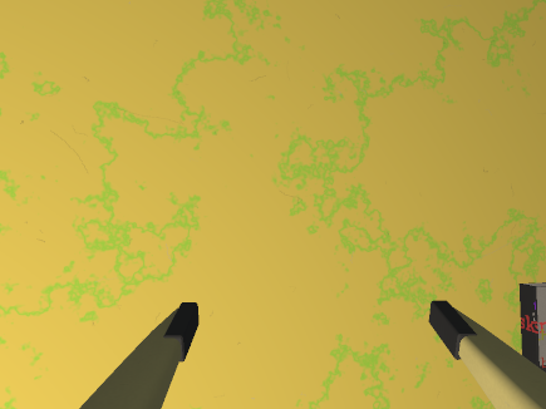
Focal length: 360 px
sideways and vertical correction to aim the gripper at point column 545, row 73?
right: 6.6 inches / up: 3.9 inches

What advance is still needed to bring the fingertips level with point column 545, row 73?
roughly 5.5 inches

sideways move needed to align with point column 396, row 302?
right: 2.4 inches

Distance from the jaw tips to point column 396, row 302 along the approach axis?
roughly 3.3 inches

